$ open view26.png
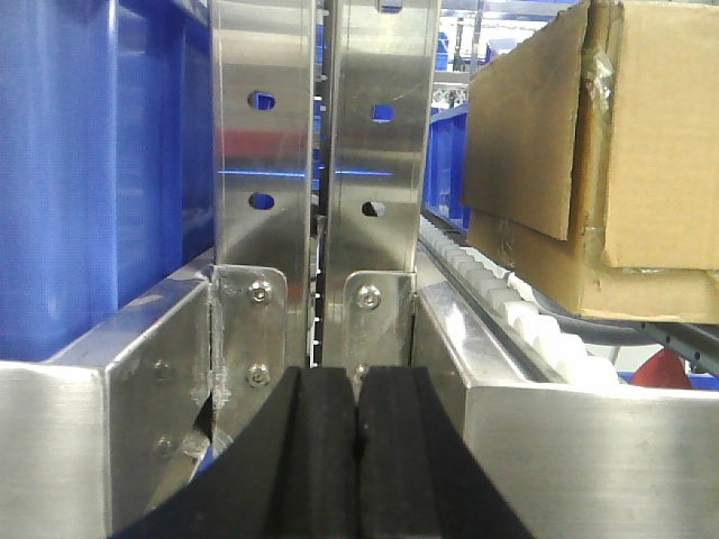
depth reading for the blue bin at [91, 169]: 22.3 centimeters.
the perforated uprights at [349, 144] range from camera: 27.2 centimeters.
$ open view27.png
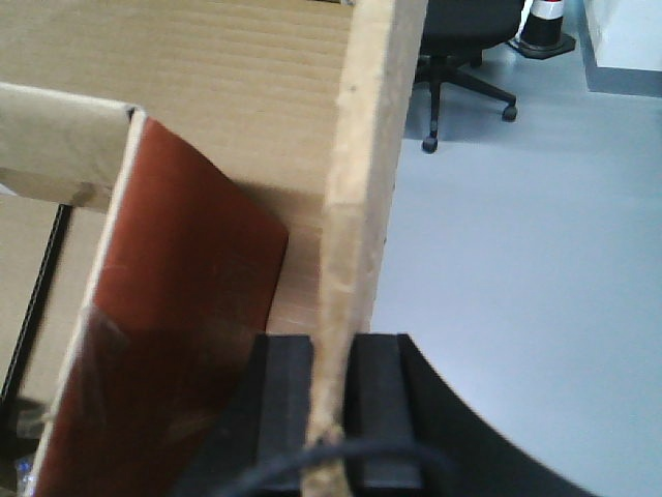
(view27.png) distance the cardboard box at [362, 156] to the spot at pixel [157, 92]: 24.6 centimeters.
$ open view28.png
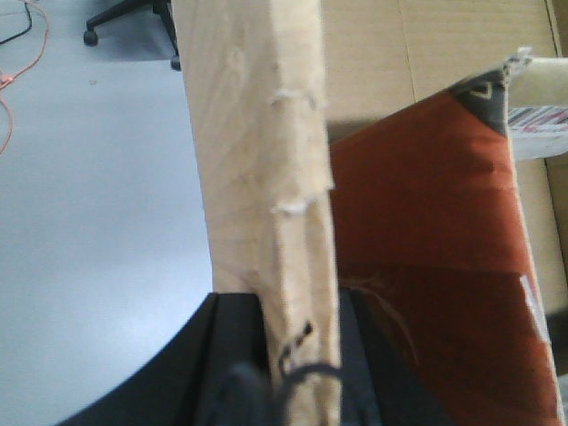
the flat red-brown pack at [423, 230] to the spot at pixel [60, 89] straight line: 136.1 centimeters.
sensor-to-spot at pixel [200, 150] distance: 20.2 centimeters.
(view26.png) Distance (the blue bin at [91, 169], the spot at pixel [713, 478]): 23.8 centimeters.
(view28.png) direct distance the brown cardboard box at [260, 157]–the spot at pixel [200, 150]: 10.9 centimeters.
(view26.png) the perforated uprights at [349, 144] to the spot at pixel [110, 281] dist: 12.6 centimeters.
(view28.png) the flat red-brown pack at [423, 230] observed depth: 17.5 centimeters.
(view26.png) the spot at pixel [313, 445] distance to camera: 8.3 centimeters.
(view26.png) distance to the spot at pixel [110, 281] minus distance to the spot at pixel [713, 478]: 8.1 centimeters.
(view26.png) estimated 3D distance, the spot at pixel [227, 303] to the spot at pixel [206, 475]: 22.0 centimeters.
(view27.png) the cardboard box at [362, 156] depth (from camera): 10.2 centimeters.
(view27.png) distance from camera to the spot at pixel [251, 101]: 30.7 centimeters.
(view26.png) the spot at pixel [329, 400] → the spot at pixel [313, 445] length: 1.2 centimeters.
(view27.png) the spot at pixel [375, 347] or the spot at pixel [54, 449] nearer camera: The spot at pixel [375, 347].
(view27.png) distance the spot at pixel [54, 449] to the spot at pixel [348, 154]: 14.2 centimeters.
